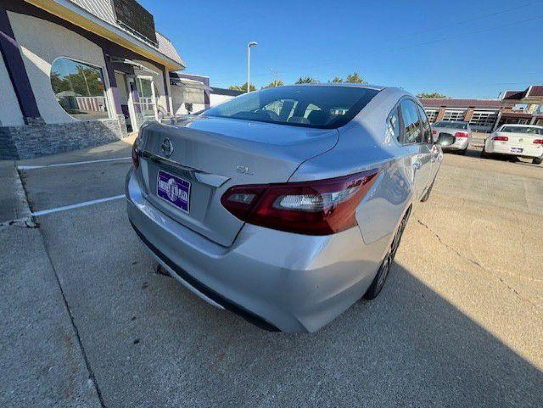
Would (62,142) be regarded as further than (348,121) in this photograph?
Yes

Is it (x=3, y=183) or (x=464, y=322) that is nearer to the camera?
(x=464, y=322)

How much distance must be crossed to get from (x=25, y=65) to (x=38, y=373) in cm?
741

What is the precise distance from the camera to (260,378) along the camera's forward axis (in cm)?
144

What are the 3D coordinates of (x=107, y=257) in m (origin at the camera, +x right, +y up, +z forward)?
(-1.49, -0.48, 2.36)

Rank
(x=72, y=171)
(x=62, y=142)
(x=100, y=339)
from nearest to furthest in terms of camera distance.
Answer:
(x=100, y=339) < (x=72, y=171) < (x=62, y=142)

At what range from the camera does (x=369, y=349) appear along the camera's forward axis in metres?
1.65

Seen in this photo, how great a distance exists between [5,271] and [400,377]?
9.66ft

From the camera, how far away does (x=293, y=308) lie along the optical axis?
1176 mm

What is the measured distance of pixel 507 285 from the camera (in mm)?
2365

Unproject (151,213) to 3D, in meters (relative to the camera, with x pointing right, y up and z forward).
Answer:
(-0.74, -0.06, 1.60)

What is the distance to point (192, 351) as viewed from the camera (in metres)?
1.56

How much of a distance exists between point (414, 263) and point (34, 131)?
809cm

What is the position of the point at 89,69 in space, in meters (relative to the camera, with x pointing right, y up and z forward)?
(-5.59, 4.12, 7.99)

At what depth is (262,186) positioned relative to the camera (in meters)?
1.11

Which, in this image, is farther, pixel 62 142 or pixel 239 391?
pixel 62 142

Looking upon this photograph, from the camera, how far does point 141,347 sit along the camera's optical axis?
1556 mm

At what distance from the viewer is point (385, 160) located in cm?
147

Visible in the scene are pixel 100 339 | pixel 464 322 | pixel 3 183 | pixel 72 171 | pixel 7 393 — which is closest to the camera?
pixel 7 393

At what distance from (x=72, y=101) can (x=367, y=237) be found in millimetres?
9139

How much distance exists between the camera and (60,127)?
22.0 ft

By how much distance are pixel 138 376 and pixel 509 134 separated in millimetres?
12522

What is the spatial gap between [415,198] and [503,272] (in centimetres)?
118
